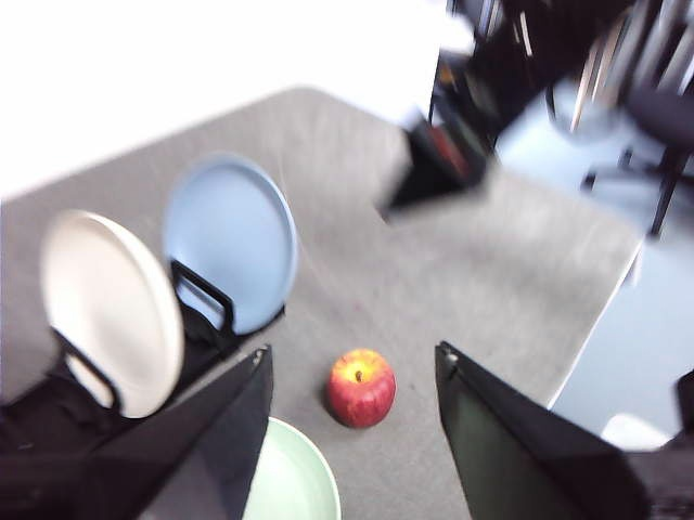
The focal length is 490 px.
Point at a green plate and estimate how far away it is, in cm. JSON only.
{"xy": [293, 486], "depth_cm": 47.0}
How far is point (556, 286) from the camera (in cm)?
71.4
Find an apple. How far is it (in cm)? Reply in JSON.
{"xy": [362, 379], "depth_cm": 51.5}
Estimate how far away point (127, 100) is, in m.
0.824
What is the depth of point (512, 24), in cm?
29.5
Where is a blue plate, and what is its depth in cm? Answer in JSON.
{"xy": [230, 228], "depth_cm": 58.7}
